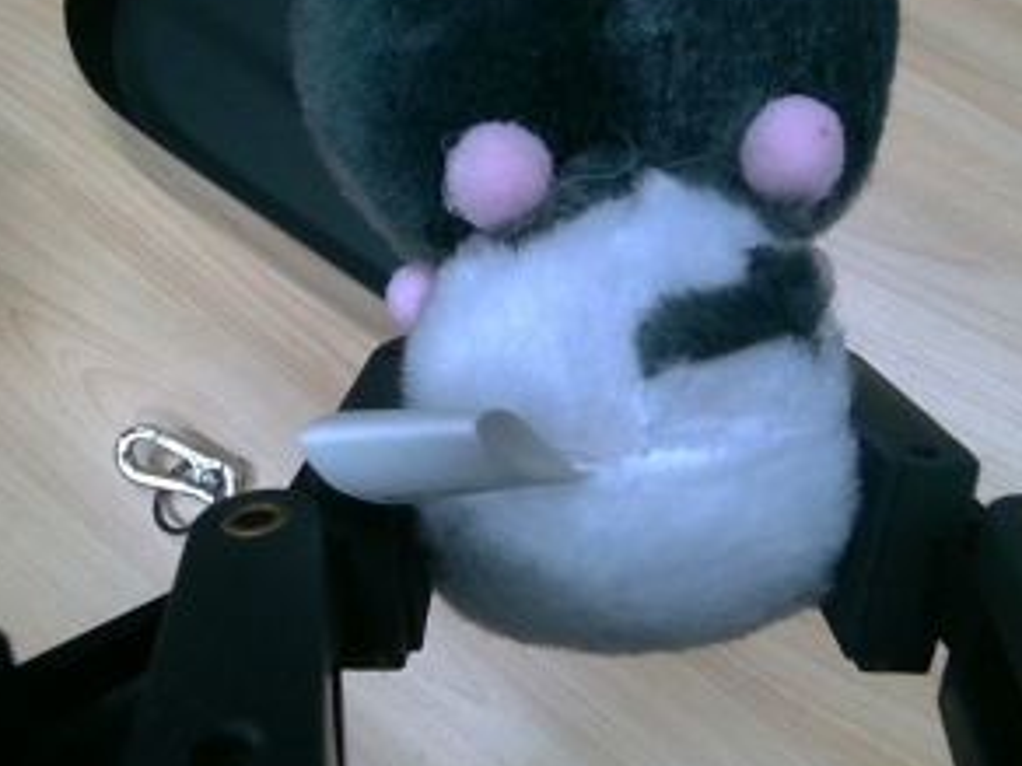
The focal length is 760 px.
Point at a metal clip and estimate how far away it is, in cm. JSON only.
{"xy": [197, 477], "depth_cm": 28.9}
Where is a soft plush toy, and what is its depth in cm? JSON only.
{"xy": [593, 110], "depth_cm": 6.8}
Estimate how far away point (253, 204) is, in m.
0.310
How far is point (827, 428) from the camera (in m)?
0.075
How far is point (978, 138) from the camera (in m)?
0.285
